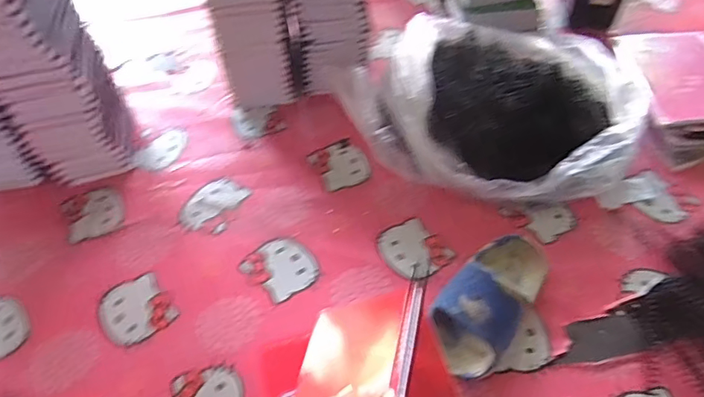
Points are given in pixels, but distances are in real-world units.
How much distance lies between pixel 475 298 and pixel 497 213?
0.154 metres

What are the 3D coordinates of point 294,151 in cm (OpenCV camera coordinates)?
(-7.9, -6.4, 67.9)

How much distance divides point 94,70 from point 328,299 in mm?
415

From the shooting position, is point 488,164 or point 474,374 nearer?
point 474,374

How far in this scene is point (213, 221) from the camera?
24.33 inches

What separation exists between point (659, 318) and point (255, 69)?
594mm

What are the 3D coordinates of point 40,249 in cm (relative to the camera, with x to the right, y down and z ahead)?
(-37.4, 6.1, 59.6)

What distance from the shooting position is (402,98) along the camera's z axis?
62.8 cm

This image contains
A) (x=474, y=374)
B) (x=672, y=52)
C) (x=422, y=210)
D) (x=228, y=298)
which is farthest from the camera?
(x=672, y=52)

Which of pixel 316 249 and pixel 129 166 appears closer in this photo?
pixel 316 249

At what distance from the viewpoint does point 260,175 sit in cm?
65.7

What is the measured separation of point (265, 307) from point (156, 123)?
352 millimetres

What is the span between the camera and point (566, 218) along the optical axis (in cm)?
60.0

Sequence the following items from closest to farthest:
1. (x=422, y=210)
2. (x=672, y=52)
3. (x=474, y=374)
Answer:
(x=474, y=374), (x=422, y=210), (x=672, y=52)

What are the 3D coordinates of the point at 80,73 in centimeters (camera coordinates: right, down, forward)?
(-30.7, -14.1, 56.1)

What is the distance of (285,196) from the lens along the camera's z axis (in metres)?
0.638

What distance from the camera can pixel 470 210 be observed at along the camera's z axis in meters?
0.604

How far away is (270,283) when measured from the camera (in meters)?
0.560

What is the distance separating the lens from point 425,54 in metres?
0.655

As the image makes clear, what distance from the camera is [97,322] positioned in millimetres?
544

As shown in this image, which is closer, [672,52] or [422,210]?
[422,210]

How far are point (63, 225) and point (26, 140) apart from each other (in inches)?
4.34

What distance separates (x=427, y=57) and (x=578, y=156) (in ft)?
0.753
